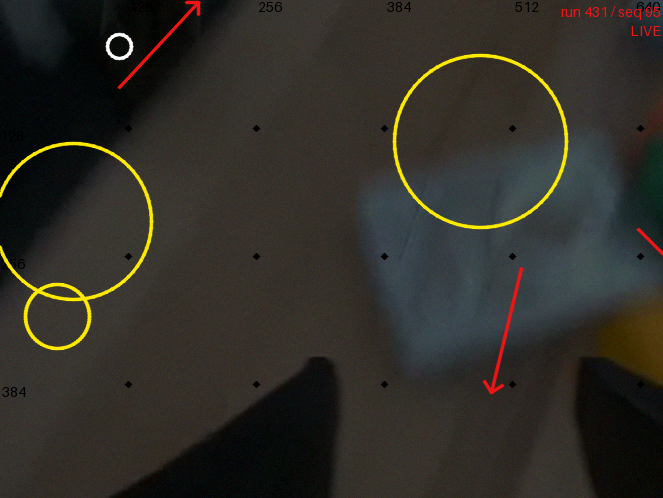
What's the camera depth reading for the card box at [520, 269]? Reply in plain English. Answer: Its depth is about 0.206 m.
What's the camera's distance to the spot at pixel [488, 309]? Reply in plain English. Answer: Its depth is about 0.200 m.
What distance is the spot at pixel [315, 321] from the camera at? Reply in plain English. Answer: The depth is 0.224 m.
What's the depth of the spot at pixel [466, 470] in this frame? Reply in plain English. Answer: Maybe 0.197 m.
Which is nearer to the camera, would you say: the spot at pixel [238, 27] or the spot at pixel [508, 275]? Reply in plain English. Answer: The spot at pixel [508, 275] is nearer the lens.
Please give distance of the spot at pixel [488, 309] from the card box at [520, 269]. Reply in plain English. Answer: Approximately 0.018 m.
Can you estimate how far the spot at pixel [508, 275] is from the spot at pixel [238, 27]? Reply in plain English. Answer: Close to 0.167 m.
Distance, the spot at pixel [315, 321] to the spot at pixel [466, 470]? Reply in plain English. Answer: Approximately 0.069 m.
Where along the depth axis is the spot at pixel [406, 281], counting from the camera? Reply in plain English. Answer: Looks like 0.205 m.
